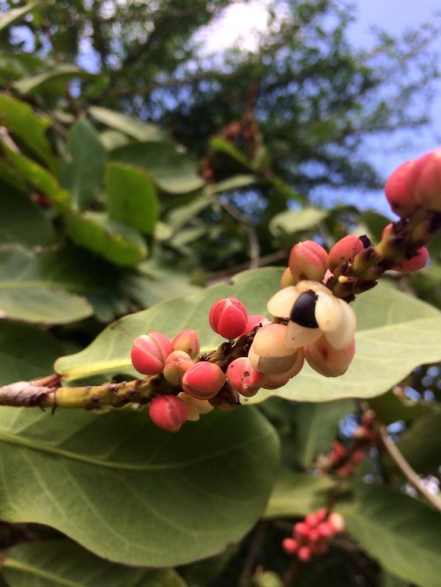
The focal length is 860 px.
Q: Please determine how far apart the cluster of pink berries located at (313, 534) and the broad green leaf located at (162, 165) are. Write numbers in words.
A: twenty-three centimetres
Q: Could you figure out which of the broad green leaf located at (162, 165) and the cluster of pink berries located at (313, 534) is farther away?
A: the broad green leaf
